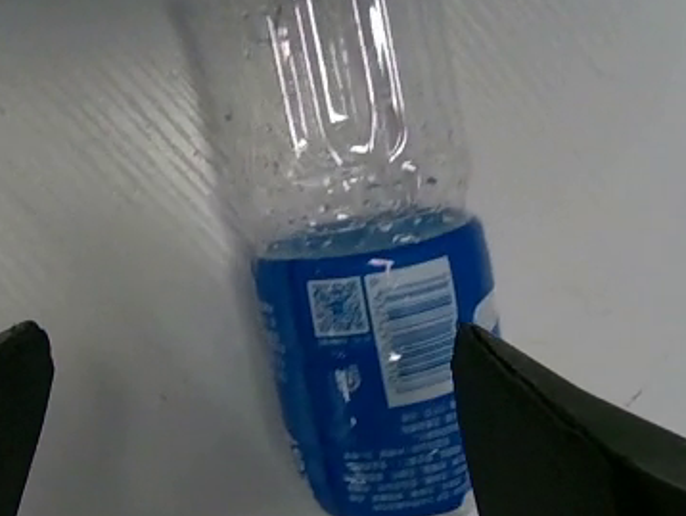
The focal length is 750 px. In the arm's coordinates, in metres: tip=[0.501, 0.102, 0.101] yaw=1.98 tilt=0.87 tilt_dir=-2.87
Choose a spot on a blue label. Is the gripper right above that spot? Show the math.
Blue label: pixel (361, 317)
Spot straight below the gripper: (218, 302)
Offset right in the image: about 0.028 m
Offset up in the image: about 0.002 m
Image right, in the arm's axes = (cos(yaw), sin(yaw)) = (cos(1.98), sin(1.98)) = (-0.398, 0.917)
Image up, in the arm's axes = (-sin(yaw), cos(yaw)) = (-0.917, -0.398)
Move = offset right * image right + offset up * image up = 0.028 * (-0.398, 0.917) + 0.002 * (-0.917, -0.398) = (-0.013, 0.025) m
New position = tip + move = (0.501, 0.102) + (-0.013, 0.025) = (0.488, 0.127) m
Length of the move = sqrt((-0.013)^2 + 0.025^2) = 0.028 m
Lined up (within 0.02 m)? 0.028 >= 0.02, so no
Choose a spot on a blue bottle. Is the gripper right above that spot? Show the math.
Blue bottle: pixel (313, 16)
Spot straight below the gripper: (218, 302)
Offset right in the image: about 0.028 m
Offset up in the image: about 0.088 m
Image right, in the arm's axes = (cos(yaw), sin(yaw)) = (cos(1.98), sin(1.98)) = (-0.398, 0.917)
Image up, in the arm's axes = (-sin(yaw), cos(yaw)) = (-0.917, -0.398)
Move = offset right * image right + offset up * image up = 0.028 * (-0.398, 0.917) + 0.088 * (-0.917, -0.398) = (-0.092, -0.009) m
New position = tip + move = (0.501, 0.102) + (-0.092, -0.009) = (0.409, 0.093) m
Length of the move = sqrt((-0.092)^2 + (-0.009)^2) = 0.092 m
Lined up (within 0.02 m)? 0.092 >= 0.02, so no
